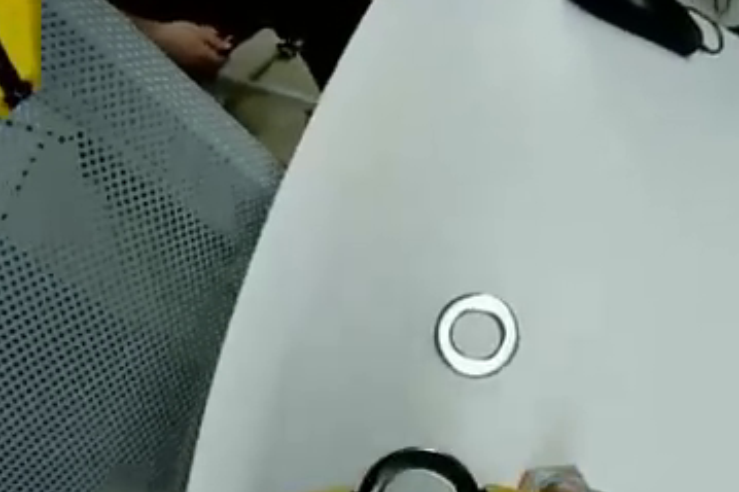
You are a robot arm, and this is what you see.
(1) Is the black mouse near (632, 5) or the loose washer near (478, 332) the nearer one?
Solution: the loose washer
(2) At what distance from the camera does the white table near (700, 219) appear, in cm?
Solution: roughly 20.2 cm
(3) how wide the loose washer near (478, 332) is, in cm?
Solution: roughly 3.8 cm
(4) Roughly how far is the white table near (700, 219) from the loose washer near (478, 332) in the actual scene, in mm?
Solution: roughly 150 mm
